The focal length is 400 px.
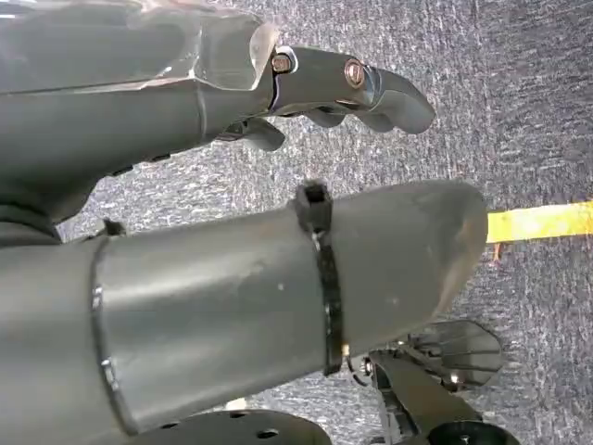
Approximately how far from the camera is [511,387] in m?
0.53

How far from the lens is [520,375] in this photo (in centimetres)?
52.5

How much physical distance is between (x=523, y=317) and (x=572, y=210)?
0.527 ft

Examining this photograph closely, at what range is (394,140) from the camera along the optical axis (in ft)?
2.06

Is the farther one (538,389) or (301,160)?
(301,160)

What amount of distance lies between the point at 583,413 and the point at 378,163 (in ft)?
1.49

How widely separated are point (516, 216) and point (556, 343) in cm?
18.1

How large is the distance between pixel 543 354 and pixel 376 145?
39.4 centimetres

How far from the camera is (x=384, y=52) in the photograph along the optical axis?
0.64 metres

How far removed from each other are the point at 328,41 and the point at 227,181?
0.32 metres

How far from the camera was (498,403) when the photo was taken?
53.6cm

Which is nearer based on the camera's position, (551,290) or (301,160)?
(551,290)

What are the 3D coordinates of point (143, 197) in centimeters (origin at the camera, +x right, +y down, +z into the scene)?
(-32.8, -5.3, 88.7)

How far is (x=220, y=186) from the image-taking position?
793 millimetres

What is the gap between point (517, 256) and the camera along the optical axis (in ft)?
1.75

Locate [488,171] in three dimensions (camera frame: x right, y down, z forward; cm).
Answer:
(28.1, -7.4, 55.7)

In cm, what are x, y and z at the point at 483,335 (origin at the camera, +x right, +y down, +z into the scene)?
(26.8, 16.2, 54.6)

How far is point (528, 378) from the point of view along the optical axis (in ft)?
1.71

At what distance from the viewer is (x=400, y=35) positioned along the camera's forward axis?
0.63 meters

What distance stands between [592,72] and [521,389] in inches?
17.61
